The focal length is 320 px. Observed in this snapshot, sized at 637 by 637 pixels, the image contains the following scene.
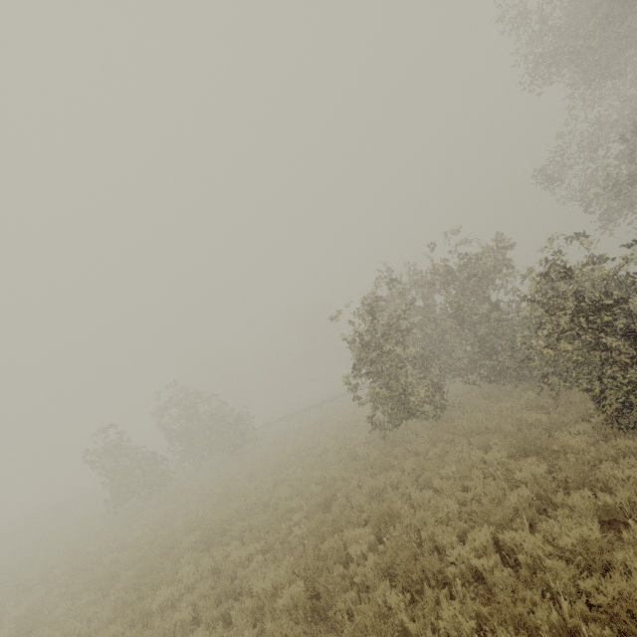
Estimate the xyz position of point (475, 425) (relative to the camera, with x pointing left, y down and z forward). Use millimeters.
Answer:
(-5318, 3630, 10805)

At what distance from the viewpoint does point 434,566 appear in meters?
5.36

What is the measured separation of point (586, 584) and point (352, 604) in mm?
3690

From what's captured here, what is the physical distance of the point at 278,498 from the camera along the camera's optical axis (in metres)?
11.9

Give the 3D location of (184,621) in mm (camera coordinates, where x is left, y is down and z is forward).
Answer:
(2799, 6338, 6660)

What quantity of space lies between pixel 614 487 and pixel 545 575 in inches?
95.6

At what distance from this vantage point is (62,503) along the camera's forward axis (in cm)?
3312

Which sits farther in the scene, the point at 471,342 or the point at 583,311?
the point at 471,342

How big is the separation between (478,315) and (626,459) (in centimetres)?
788

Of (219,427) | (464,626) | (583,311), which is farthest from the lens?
(219,427)

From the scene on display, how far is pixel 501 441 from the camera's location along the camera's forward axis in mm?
8641

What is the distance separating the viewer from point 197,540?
34.9 ft

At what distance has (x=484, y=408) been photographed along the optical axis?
1285 cm

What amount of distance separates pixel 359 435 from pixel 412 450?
15.0 ft

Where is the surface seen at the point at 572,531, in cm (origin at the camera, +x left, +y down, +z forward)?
(-363, 305, 455)

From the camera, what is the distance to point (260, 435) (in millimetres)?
31031

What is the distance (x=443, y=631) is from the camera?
13.7 feet

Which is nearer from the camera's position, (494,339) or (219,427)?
(494,339)

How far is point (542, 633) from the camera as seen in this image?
392cm

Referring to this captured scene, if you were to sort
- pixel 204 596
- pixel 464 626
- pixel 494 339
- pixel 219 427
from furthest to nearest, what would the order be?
pixel 219 427, pixel 494 339, pixel 204 596, pixel 464 626

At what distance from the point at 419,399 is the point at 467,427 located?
2066 mm

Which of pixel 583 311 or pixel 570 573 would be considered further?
pixel 583 311
